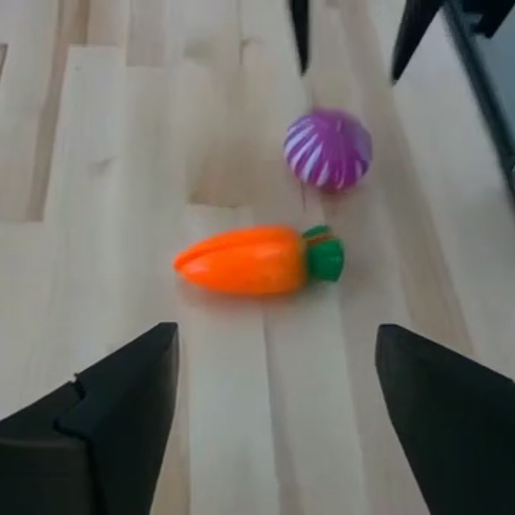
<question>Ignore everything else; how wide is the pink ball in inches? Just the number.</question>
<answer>2.1</answer>
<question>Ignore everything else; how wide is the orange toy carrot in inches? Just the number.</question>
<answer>1.4</answer>
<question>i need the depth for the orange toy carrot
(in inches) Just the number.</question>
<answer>9.7</answer>
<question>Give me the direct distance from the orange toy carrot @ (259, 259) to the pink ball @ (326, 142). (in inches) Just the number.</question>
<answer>3.5</answer>
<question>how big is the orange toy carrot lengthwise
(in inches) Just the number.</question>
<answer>3.6</answer>
